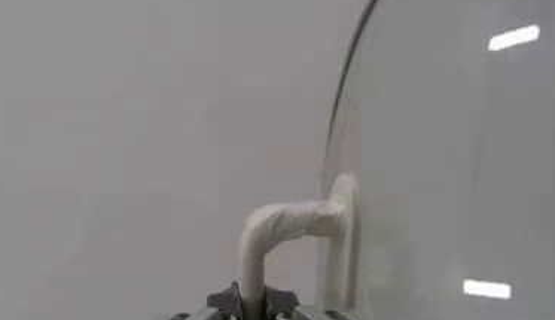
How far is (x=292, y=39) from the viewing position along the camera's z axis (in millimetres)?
608

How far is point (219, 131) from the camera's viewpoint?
0.600 m

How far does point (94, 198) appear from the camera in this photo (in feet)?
1.972

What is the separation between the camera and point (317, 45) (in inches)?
23.75

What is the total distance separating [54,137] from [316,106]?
0.340 metres

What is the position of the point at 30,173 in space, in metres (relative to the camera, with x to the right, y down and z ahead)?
(-0.326, 0.017, 0.611)

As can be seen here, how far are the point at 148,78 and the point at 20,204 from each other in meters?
0.237

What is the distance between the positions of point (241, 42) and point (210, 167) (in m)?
0.160

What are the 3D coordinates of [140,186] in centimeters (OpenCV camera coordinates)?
(-17.3, 3.4, 59.9)

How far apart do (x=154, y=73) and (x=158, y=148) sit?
9.7 cm

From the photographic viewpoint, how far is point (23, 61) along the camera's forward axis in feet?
2.082

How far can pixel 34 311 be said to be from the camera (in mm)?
583

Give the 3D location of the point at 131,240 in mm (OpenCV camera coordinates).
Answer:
(-182, 100, 589)

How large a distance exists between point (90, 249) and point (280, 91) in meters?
0.308

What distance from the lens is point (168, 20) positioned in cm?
62.9

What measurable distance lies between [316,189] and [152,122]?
0.221 meters

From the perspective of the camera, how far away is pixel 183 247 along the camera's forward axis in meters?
0.582

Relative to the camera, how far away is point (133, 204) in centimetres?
59.6
